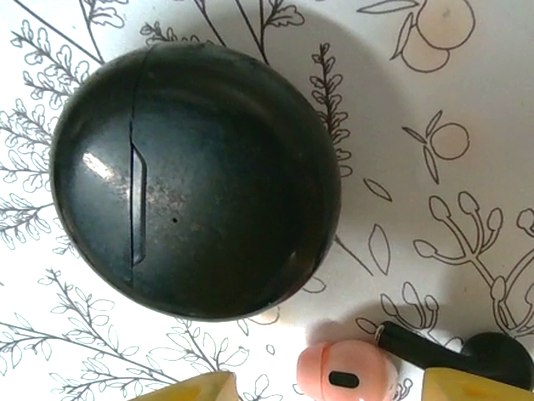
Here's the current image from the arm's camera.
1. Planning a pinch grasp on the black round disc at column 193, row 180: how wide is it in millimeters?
about 47 mm
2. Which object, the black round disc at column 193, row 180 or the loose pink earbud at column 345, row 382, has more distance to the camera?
the loose pink earbud
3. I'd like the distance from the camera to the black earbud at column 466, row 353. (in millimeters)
about 101 mm
